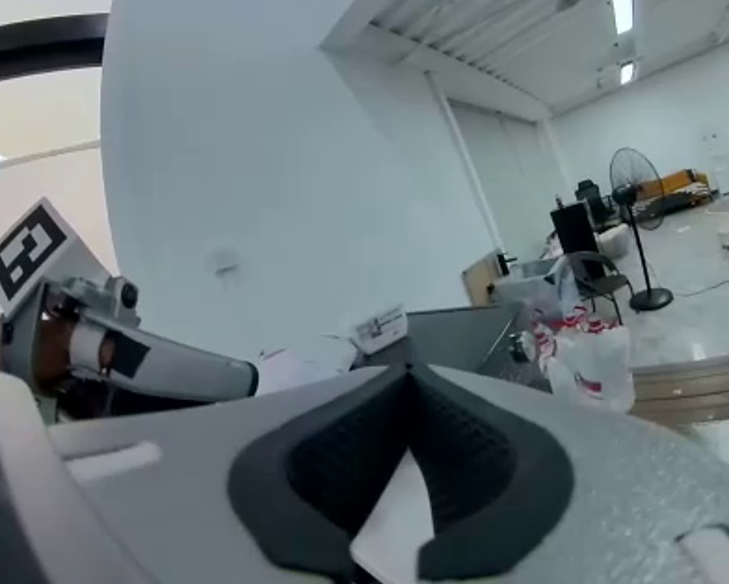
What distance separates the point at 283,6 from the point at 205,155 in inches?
46.94

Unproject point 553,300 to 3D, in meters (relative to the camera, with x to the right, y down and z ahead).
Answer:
(1.182, 0.099, 1.560)

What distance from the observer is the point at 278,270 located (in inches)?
45.84

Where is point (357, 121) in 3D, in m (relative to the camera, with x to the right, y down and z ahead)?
(-0.064, -0.983, 1.452)

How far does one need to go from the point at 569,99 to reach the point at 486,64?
9.220 ft

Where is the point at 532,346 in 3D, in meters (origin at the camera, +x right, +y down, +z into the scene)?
(0.343, 0.128, 0.531)

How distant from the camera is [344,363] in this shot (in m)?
0.621

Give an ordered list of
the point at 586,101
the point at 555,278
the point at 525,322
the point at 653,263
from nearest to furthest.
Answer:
1. the point at 525,322
2. the point at 555,278
3. the point at 653,263
4. the point at 586,101

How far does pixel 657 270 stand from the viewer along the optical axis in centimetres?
210.5

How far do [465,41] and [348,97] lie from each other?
156.2 centimetres

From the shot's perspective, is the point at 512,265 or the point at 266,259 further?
the point at 512,265

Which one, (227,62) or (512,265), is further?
(512,265)

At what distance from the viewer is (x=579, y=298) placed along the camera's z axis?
1.821 meters

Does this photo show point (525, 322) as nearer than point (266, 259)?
Yes

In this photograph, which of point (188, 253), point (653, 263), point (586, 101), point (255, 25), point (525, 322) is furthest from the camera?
point (586, 101)

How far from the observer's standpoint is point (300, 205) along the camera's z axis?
48.61 inches

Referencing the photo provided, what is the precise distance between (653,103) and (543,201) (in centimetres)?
277.3

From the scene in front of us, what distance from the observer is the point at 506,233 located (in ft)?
8.697

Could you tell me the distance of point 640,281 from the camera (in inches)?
84.09

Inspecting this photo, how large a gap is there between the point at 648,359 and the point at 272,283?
88.29 inches

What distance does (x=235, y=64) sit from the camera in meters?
1.048

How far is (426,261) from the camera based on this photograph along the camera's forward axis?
5.422 ft

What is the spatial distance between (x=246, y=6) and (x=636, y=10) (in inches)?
147.96
